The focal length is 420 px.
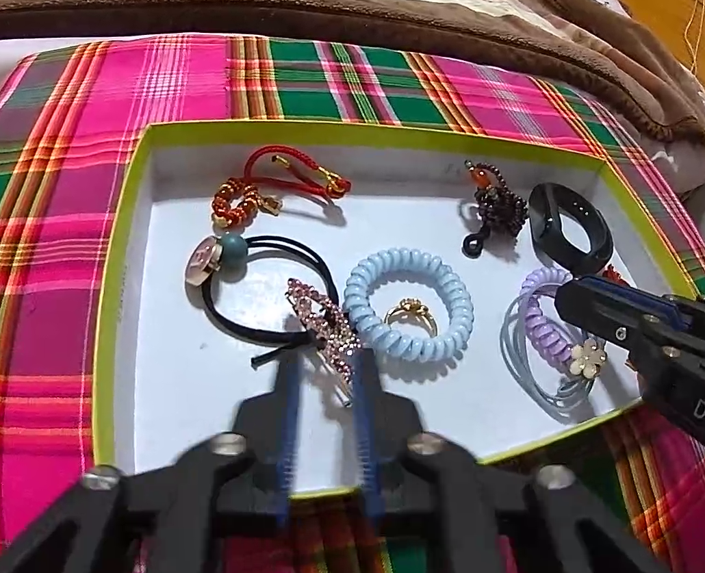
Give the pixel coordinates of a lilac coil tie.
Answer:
(548, 325)

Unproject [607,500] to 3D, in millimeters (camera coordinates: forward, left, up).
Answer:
(142, -113, -95)

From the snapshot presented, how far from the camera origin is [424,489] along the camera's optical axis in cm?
7.3

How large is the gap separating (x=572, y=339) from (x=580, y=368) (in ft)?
0.07

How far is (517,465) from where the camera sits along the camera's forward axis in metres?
0.15

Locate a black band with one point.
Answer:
(569, 228)

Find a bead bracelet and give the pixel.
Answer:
(494, 207)

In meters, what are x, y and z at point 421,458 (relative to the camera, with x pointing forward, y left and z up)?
(0.077, -0.014, -0.034)

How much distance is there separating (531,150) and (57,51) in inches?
13.87

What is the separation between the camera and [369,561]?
0.12 metres

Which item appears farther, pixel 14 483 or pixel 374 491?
pixel 14 483

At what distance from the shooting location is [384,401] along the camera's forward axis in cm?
9.9

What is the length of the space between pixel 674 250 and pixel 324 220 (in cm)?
27.7

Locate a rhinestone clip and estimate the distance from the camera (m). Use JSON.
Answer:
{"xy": [323, 331], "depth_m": 0.145}

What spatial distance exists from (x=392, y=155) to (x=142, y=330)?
14.1cm

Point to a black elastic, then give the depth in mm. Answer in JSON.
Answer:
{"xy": [257, 289], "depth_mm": 161}

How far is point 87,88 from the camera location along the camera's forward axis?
0.693 feet

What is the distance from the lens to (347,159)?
7.74 inches

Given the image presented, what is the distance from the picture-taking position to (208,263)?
15.0 cm

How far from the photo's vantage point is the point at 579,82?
1.634 feet

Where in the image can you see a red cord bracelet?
(293, 181)

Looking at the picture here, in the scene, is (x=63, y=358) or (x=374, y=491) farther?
(x=63, y=358)
